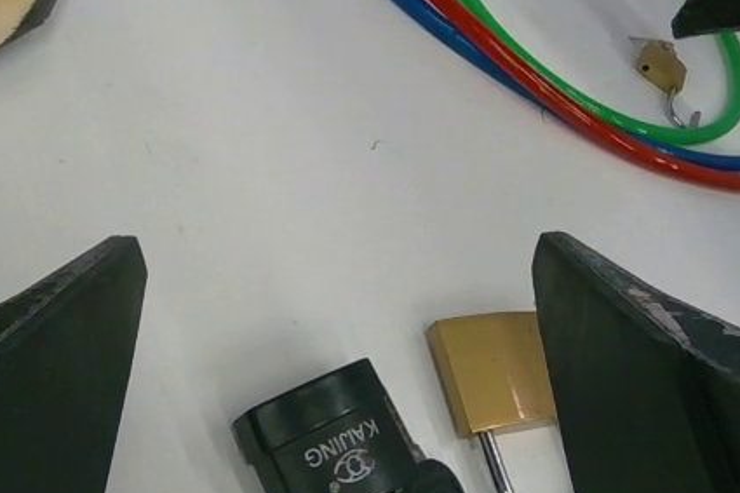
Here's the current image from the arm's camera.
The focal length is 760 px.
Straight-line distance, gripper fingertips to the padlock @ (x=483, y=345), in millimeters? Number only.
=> 204
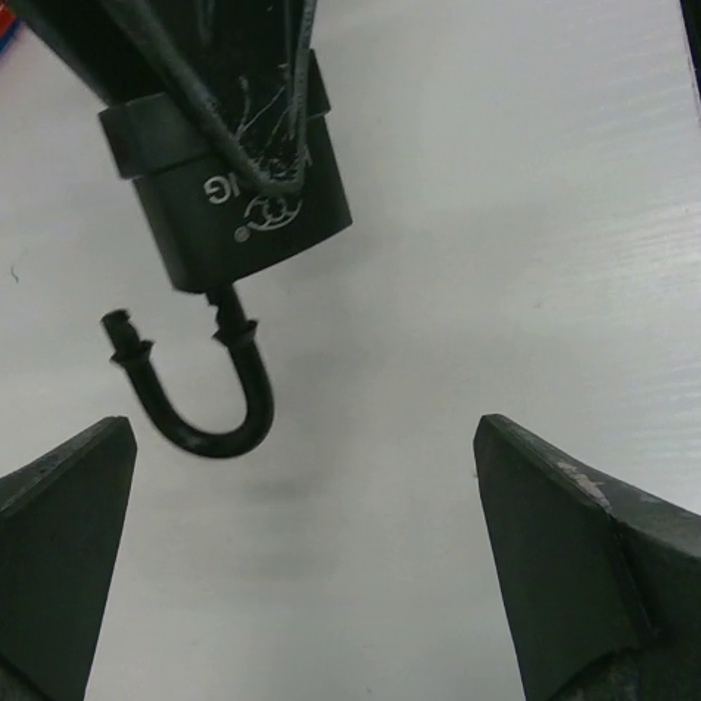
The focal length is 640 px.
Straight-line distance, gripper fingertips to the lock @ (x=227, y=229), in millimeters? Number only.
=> 52
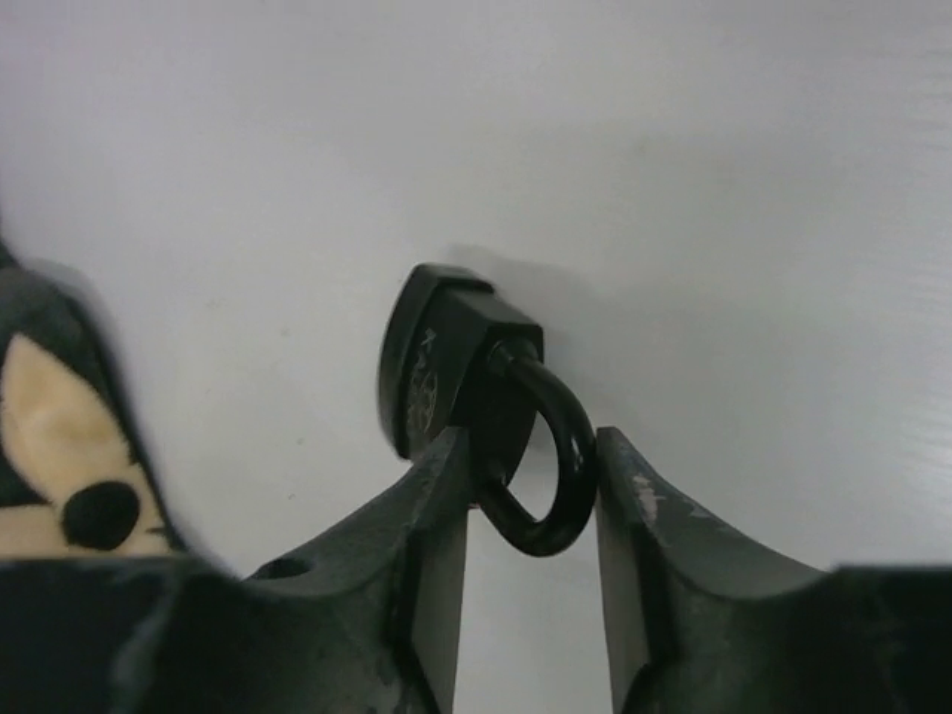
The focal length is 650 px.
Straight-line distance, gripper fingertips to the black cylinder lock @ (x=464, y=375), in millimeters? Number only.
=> 23
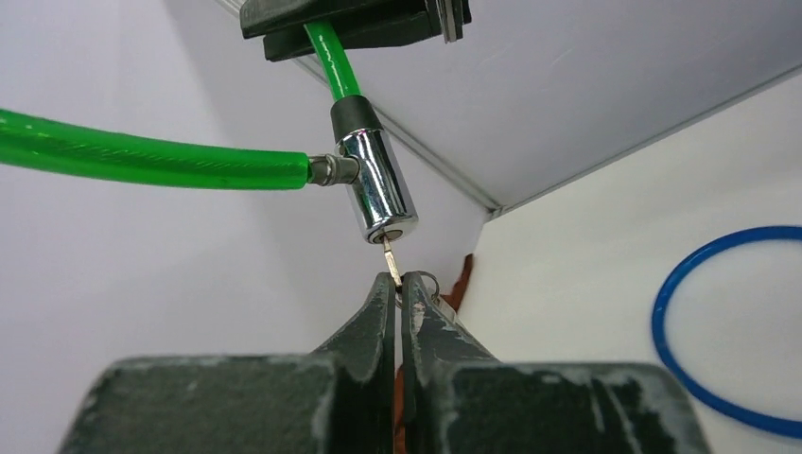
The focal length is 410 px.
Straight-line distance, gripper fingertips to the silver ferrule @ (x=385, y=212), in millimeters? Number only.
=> 26
